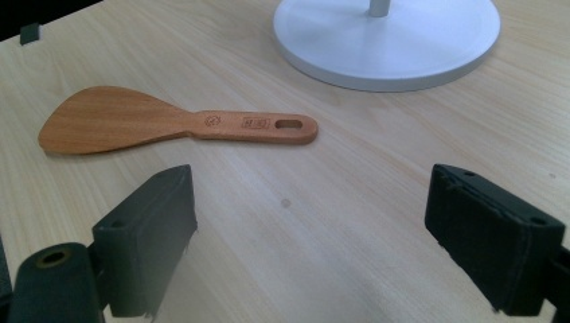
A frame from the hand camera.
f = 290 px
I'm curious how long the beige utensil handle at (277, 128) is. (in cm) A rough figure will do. About 9 cm, I think.
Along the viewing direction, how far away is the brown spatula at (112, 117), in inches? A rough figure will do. Depth: 9 in.
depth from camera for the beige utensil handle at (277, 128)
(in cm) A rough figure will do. The beige utensil handle at (277, 128) sits about 21 cm away.
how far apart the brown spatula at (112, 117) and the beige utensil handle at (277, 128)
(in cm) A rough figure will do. 14 cm
